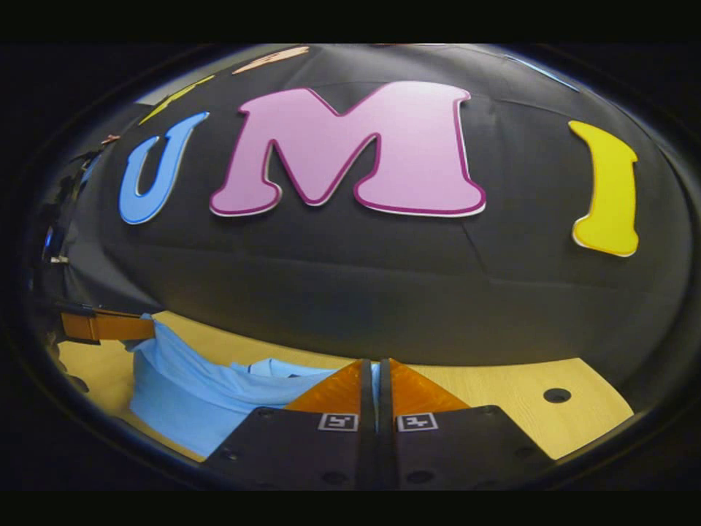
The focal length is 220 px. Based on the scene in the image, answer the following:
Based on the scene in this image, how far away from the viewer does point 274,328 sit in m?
0.389

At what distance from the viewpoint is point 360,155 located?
0.786ft

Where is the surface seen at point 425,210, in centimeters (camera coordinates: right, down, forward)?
(8.8, -7.3, 24.9)

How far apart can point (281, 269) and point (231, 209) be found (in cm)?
14.1

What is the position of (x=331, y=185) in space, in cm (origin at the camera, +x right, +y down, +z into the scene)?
(-2.6, -10.9, 26.0)

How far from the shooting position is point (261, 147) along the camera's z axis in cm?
25.5

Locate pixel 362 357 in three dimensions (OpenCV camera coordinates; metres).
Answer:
(0.019, 0.194, 0.369)

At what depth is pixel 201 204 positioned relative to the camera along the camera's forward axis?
1.009 ft

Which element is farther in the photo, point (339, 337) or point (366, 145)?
point (339, 337)

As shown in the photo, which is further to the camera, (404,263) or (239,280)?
(239,280)

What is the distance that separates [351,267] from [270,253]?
0.126 metres

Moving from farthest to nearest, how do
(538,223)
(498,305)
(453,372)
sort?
(453,372)
(498,305)
(538,223)

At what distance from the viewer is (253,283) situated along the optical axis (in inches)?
13.78

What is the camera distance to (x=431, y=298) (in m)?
0.292

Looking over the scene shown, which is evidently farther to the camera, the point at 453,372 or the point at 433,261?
the point at 453,372

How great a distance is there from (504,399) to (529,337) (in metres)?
0.140

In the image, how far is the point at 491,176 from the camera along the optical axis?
0.211 meters

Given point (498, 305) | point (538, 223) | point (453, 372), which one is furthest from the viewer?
point (453, 372)

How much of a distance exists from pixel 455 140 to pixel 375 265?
0.717ft

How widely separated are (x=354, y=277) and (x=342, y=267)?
0.079 feet

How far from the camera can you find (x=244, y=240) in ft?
1.042

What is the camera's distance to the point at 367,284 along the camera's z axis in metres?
0.305

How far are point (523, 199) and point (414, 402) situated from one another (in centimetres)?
29.2
